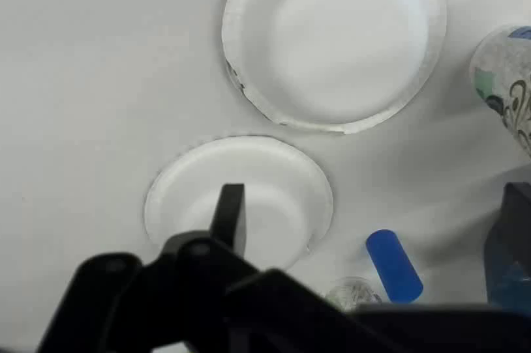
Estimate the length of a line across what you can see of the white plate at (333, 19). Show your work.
Actual span ≈ 15.8 cm
Edges: (225, 10), (444, 32)
Apparent span = √((444 - 225)² + (32 - 10)²) = 220 px
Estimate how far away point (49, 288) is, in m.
0.42
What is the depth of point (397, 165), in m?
0.41
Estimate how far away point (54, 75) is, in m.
0.32
